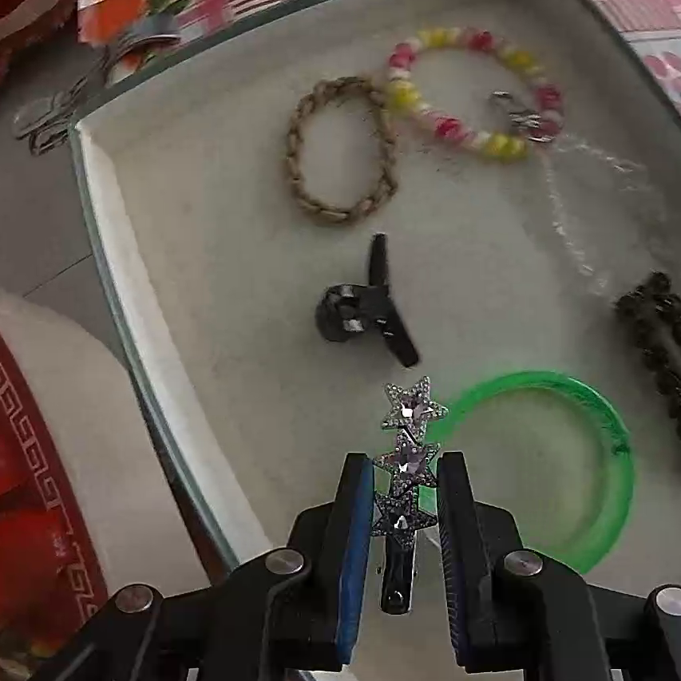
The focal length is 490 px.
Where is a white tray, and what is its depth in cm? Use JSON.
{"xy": [216, 273], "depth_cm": 16.5}
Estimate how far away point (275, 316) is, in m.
0.164
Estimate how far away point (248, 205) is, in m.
0.168
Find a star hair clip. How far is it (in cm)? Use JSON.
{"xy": [411, 457], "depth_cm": 12.3}
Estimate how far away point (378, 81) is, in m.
0.175
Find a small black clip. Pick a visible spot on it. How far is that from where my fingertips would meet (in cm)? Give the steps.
Where the fingertips would meet: pixel (405, 469), depth ≈ 13.1 cm
Small black clip: pixel (350, 312), depth ≈ 14.8 cm
Forward = object depth − fingertip depth = 14.8 − 13.1 = 1.7 cm
Right of the fingertips ≈ -1.7 cm
Down from the fingertips ≈ -4.3 cm
Distance = √(forward² + right² + down²) = √(1.7² + (-1.7)² + (-4.3)²) = 4.9 cm
